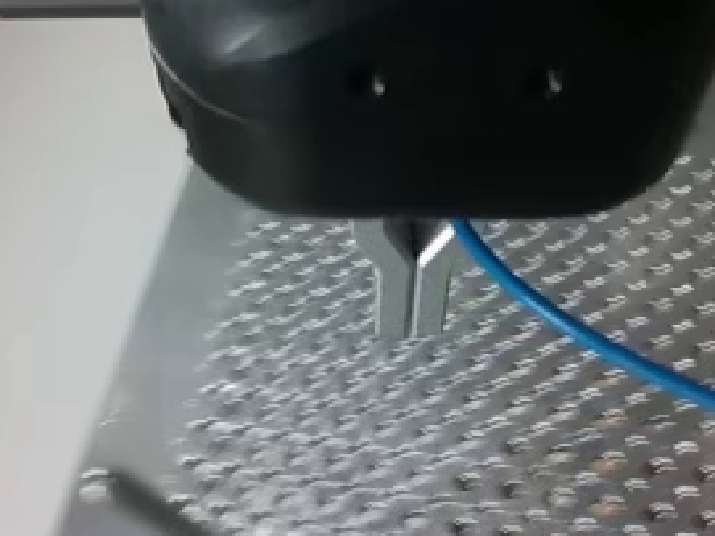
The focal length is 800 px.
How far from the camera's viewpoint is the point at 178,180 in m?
0.503

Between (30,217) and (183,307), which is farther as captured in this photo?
(30,217)

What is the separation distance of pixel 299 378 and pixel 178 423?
0.215 ft

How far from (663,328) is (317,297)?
0.567ft

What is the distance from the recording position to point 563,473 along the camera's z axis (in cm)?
35.4

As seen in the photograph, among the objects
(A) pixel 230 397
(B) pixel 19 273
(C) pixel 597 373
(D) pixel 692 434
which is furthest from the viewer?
(B) pixel 19 273

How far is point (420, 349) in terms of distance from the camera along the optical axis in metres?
0.399

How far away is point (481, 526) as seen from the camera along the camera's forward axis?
349mm

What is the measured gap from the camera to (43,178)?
0.526m

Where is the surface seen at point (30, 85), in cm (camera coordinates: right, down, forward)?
(-23.6, -13.1, 58.0)

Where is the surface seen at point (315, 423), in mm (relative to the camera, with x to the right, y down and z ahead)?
(-21, 76, 390)

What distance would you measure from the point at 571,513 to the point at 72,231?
1.094ft

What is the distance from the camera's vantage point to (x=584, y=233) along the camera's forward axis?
0.418m

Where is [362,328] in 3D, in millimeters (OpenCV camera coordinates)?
(3, 31, 412)

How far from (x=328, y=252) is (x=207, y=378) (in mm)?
95

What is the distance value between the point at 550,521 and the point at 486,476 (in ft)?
0.107

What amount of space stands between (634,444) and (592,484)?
0.027 metres

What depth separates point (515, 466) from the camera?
360mm

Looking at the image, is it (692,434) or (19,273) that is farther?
(19,273)

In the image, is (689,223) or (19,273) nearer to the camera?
(689,223)

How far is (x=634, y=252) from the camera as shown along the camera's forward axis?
15.99 inches

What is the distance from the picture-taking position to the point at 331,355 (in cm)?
40.8

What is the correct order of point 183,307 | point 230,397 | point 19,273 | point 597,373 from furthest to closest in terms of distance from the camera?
point 19,273 > point 183,307 > point 230,397 > point 597,373
